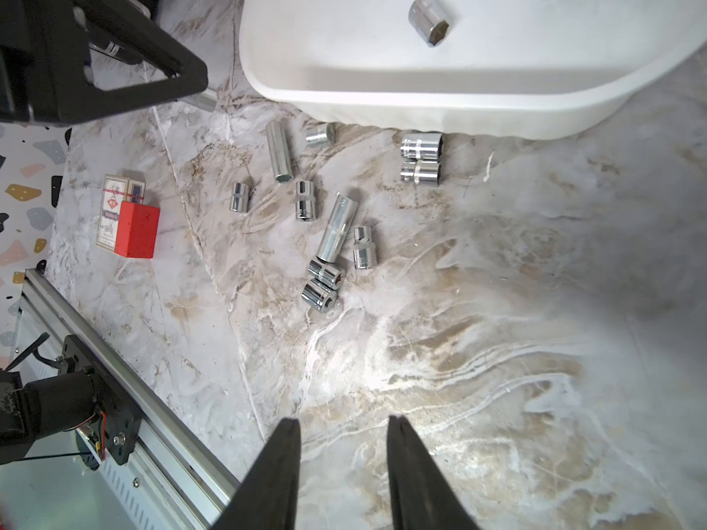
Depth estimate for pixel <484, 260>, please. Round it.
Approximately 0.19 metres.
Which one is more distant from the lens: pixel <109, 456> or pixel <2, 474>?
Pixel <2, 474>.
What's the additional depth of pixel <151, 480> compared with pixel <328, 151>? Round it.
Approximately 0.08 metres.
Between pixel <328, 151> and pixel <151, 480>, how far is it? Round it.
Approximately 0.39 metres.
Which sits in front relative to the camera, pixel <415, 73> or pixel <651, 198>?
Pixel <651, 198>.
